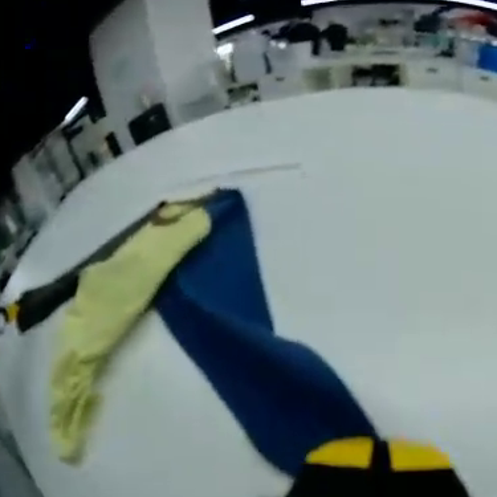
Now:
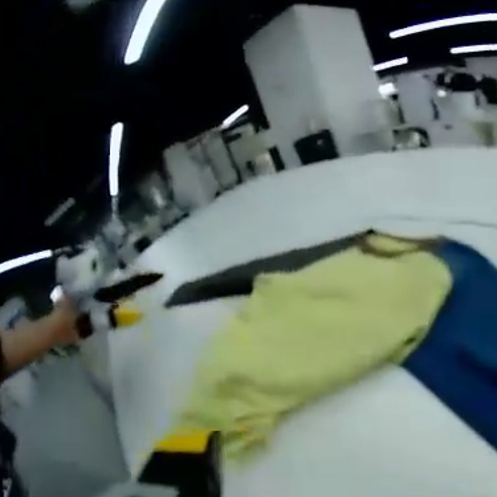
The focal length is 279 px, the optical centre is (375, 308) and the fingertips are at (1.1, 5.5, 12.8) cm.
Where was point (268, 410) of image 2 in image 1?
[85, 375]
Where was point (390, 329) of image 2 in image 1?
[147, 285]
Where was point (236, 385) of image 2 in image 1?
[67, 363]
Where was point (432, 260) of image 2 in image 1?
[201, 214]
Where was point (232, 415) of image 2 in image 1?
[68, 386]
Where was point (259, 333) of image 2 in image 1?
[78, 321]
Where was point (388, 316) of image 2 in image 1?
[149, 274]
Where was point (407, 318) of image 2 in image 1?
[159, 272]
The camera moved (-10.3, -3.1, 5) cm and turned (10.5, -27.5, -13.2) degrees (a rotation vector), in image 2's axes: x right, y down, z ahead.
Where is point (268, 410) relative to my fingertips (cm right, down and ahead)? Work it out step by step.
Same point in image 1: (85, 375)
Lens distortion: too large to triangulate
Depth by eye ≈ 21.5 cm
Right of the camera ≈ -9.1 cm
Down from the camera ≈ 8.7 cm
Offset = (right, down, depth) − fingertips = (-9.1, 8.7, 21.5) − (1.1, 5.5, 12.8) = (-10.2, 3.2, 8.7) cm
If I closed now, would that point be between the fingertips? no
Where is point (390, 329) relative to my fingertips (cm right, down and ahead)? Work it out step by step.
Same point in image 1: (147, 285)
Lens distortion: too large to triangulate
Depth by eye ≈ 26.3 cm
Right of the camera = (x − centre x) × depth / focal length = (390 − 375) × 26.3 / 279 = 1.4 cm
Down from the camera = (y − centre y) × depth / focal length = (329 − 308) × 26.3 / 279 = 2.0 cm
Offset = (right, down, depth) − fingertips = (1.4, 2.0, 26.3) − (1.1, 5.5, 12.8) = (0.3, -3.5, 13.5) cm
If I closed now, would that point be between the fingertips? no
